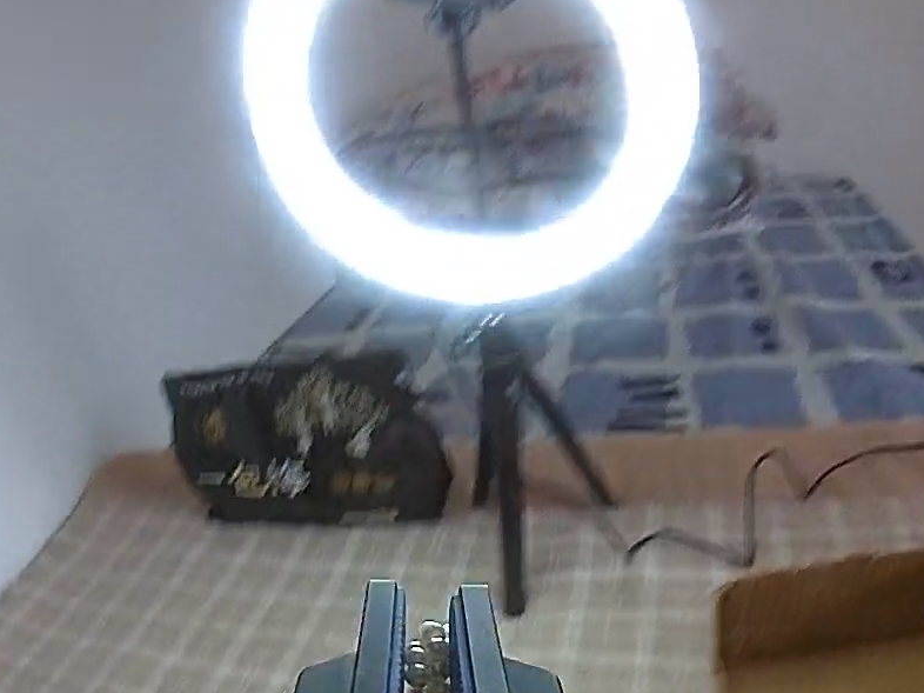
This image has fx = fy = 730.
Q1. Estimate the black snack bag's real width, not how big it looks in the image.
A1. 0.141 m

Q2. Hey, which is nearer the camera, the black snack bag or the black tripod seen at (x=456, y=4)?
A2. the black tripod

Q3. In this picture, how far from the camera is the brown cardboard box?
A3. 0.334 m

